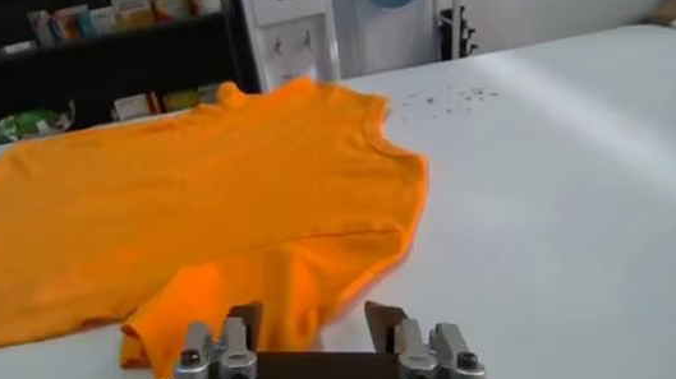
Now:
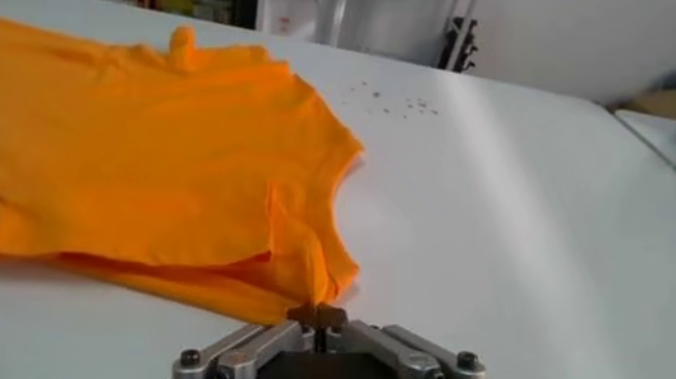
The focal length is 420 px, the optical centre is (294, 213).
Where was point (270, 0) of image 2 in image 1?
[268, 65]
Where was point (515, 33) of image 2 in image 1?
[503, 2]
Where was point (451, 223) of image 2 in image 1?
[584, 186]
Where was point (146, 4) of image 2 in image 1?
[158, 112]
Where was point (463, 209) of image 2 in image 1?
[585, 169]
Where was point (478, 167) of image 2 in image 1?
[571, 126]
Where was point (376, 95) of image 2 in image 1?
[430, 100]
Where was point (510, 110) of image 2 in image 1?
[563, 64]
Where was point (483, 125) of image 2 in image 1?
[547, 87]
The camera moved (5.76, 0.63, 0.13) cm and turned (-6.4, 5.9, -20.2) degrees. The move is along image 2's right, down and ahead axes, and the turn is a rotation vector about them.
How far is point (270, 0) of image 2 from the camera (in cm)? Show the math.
Match in image 1: (268, 65)
Lens distortion: small
Without the rotation = (268, 65) rotated by (6.4, -5.9, 20.2) degrees = (287, 2)
Shift in x = 287 − 270 = 17 px
Pixels from centre = 287 − 294 = -7 px
Depth = (focal length × move right − pixels from centre × move ahead) ÷ shift = (420 × 5.76 − (-7) × 0.13) ÷ 17 = (2419.2 − (-0.91)) ÷ 17 = 2420.11 ÷ 17 = 142.4 cm
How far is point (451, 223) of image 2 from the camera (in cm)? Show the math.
Match in image 1: (584, 186)
Lens distortion: small
Without the rotation = (584, 186) rotated by (6.4, -5.9, 20.2) degrees = (525, 231)
Shift in x = 525 − 451 = 74 px
Pixels from centre = 525 − 294 = 231 px
Depth = (focal length × move right − pixels from centre × move ahead) ÷ shift = (420 × 5.76 − 231 × 0.13) ÷ 74 = (2419.2 − 30.03) ÷ 74 = 2389.17 ÷ 74 = 32.3 cm
